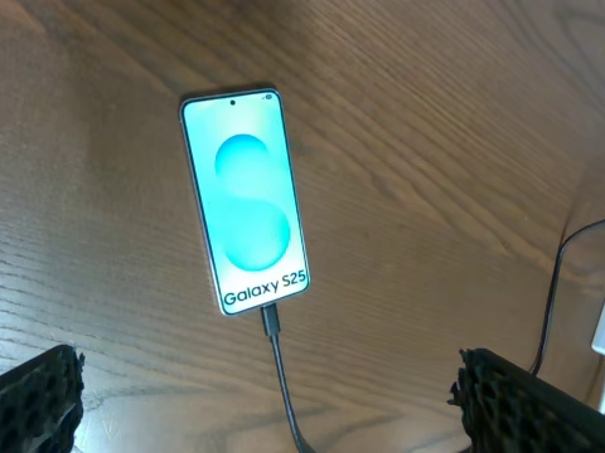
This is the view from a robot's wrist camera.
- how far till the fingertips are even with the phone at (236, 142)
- About 19.4 centimeters
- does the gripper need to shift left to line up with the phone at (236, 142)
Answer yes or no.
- Yes
